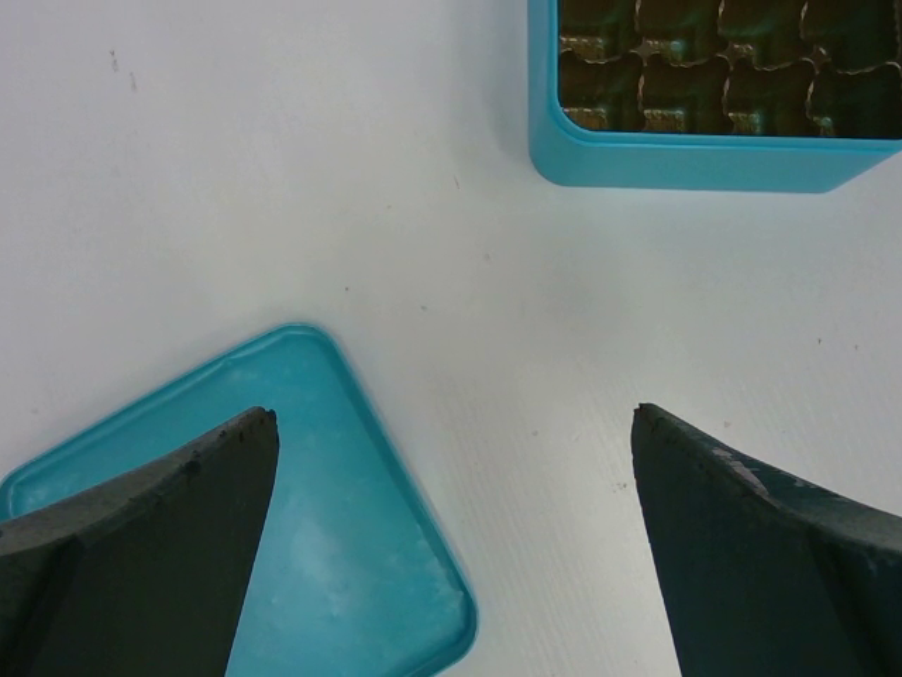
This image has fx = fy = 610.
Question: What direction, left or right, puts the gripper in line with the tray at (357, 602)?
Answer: The answer is left.

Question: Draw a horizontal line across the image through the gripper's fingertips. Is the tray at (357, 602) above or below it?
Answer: In the image, the tray at (357, 602) is below the gripper's fingertips.

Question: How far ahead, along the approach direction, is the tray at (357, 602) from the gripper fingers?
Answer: About 1 cm along the axis.

